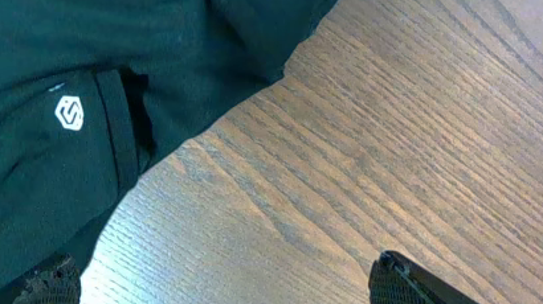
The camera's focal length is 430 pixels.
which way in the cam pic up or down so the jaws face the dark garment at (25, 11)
Up.
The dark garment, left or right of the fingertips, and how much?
Left by 12.4 cm.
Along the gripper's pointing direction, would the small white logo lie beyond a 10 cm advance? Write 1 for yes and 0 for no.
1
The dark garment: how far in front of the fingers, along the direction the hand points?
19.5 cm.
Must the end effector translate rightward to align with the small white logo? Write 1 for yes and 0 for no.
0
